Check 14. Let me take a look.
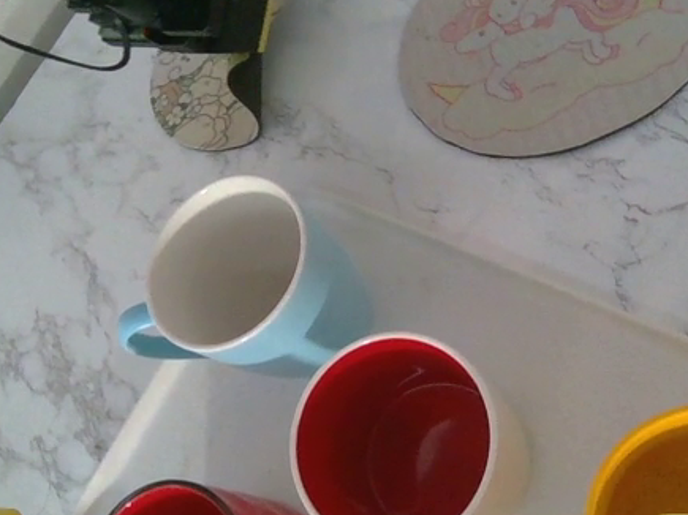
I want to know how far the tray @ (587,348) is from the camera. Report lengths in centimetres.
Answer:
29.2 centimeters, roughly.
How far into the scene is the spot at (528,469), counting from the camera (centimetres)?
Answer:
The spot at (528,469) sits about 27.6 centimeters away.
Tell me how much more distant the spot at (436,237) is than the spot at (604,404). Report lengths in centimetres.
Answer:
by 6.6 centimeters
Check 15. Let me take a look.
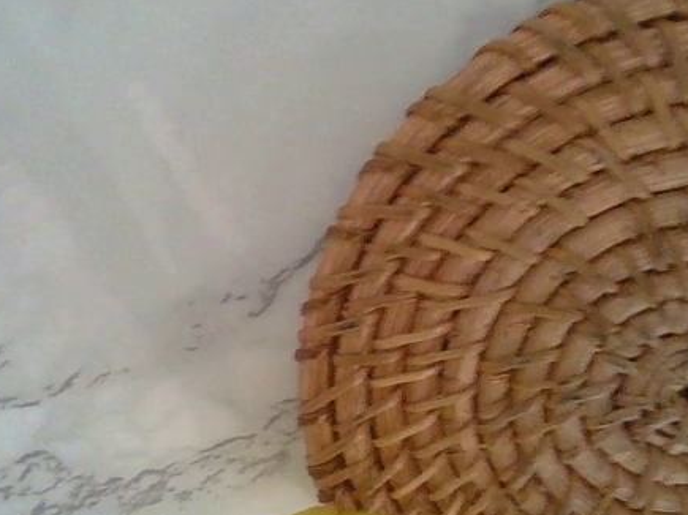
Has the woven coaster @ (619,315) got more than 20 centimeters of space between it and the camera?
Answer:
Nope.
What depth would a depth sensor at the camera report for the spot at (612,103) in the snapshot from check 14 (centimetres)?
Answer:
About 33.7 centimeters.
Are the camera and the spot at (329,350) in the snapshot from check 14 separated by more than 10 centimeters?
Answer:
Yep.
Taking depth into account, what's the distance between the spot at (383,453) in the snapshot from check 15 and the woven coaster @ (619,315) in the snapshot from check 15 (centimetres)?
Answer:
About 3.9 centimeters, straight-line.
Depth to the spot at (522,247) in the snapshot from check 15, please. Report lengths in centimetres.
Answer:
8.3 centimeters.
